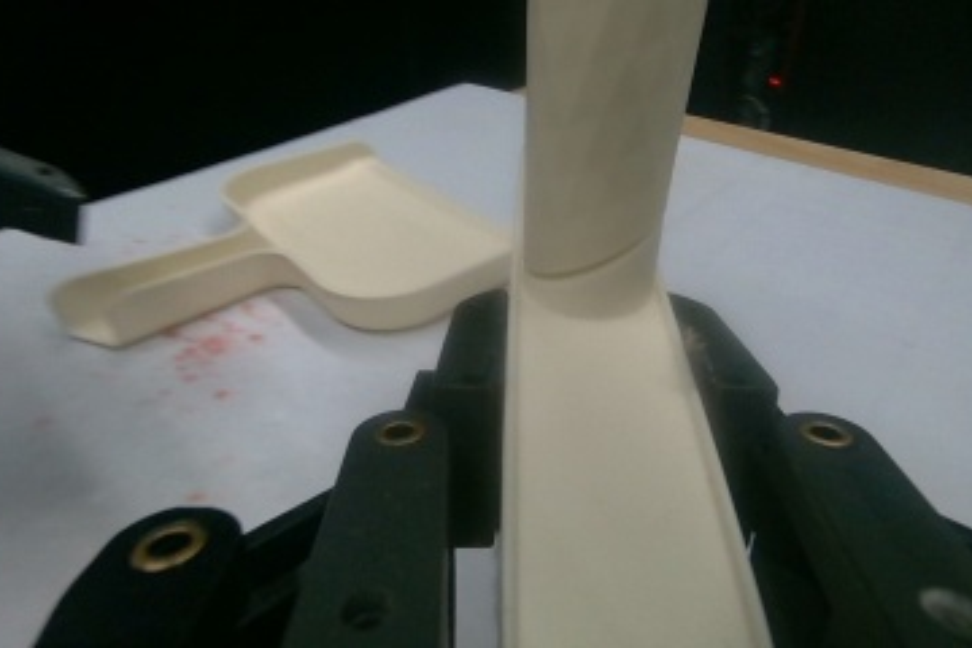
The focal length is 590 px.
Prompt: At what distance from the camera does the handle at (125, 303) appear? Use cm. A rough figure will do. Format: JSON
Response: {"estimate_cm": 23}

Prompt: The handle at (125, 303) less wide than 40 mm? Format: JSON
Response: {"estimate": true}

